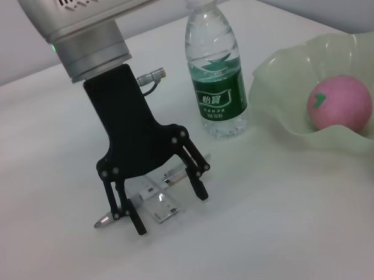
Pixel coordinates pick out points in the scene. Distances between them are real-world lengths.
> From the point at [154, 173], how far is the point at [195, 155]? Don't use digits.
eleven centimetres
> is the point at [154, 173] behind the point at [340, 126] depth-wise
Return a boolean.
true
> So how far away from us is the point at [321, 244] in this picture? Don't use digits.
thirty-two centimetres
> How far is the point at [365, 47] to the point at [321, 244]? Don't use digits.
twenty-eight centimetres
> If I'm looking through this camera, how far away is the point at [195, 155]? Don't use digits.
thirty-four centimetres
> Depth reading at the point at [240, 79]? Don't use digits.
forty-three centimetres
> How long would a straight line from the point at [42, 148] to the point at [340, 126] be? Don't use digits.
forty centimetres
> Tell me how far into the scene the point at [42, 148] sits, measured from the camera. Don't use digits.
fifty-five centimetres
